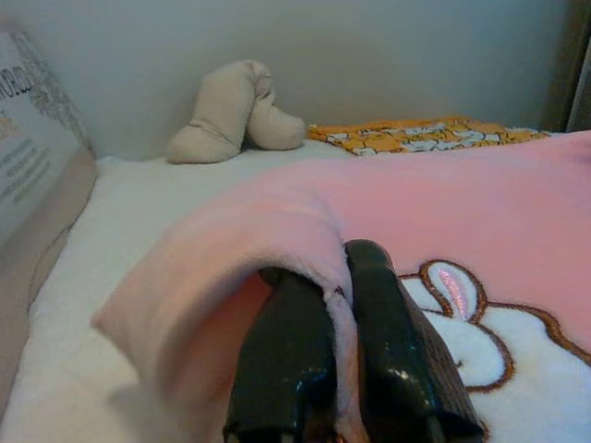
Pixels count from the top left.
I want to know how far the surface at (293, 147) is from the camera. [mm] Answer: Depth: 1301mm.
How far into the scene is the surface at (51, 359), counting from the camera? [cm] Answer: Depth: 42.8cm.
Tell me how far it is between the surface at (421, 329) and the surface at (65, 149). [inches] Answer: About 42.6in, straight-line.
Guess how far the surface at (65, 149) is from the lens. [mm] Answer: 937mm or so.
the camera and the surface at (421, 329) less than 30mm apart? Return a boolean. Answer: False
